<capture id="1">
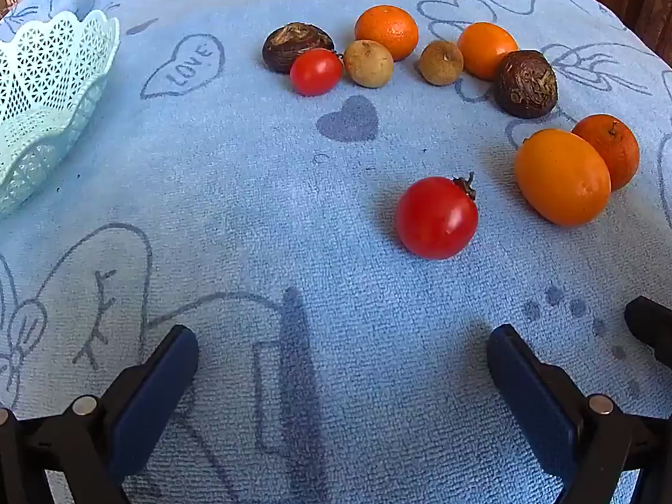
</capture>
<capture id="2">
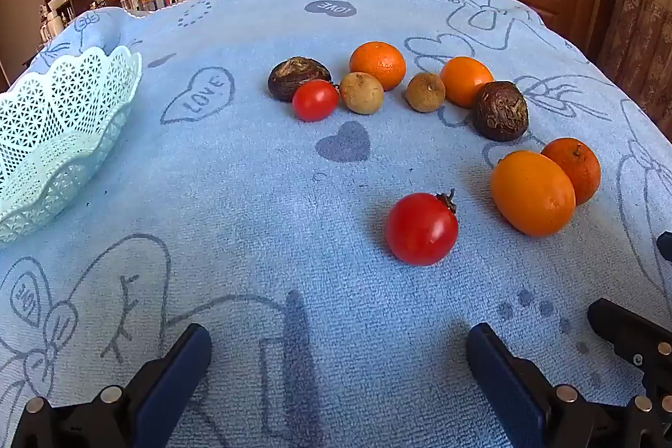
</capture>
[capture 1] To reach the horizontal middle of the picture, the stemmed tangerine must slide left.
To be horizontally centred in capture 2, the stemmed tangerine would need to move left.
